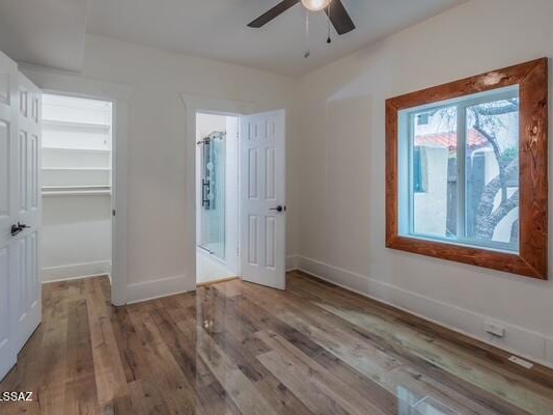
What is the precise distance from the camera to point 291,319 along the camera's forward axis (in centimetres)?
287

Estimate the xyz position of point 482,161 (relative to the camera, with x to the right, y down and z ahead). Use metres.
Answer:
(1.69, -0.38, 2.57)

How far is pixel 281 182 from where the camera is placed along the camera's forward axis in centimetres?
358

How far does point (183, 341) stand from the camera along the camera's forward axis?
8.00 feet

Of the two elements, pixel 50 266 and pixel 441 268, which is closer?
pixel 441 268

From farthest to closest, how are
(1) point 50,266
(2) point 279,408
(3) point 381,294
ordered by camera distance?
(1) point 50,266 > (3) point 381,294 > (2) point 279,408

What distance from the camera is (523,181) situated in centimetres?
223

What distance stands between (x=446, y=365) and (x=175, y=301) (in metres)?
2.48

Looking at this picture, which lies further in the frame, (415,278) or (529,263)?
(415,278)

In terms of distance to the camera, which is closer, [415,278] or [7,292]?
[7,292]

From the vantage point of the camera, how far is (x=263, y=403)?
1.77 meters

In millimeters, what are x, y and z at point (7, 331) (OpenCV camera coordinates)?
(-1760, 812, 2058)

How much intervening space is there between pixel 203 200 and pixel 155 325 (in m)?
3.14

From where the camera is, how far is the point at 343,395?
1827mm

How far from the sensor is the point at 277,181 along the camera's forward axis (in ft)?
11.9

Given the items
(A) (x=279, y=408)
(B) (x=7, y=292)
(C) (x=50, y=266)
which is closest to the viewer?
(A) (x=279, y=408)

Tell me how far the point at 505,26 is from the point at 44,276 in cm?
529

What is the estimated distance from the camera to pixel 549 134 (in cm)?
211

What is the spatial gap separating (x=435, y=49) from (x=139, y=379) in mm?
3428

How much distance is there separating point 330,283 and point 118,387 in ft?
8.31

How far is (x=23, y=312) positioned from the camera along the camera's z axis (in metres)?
2.35

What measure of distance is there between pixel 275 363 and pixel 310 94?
331 cm

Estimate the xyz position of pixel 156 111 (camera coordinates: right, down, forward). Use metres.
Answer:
(-1.28, -1.02, 3.34)
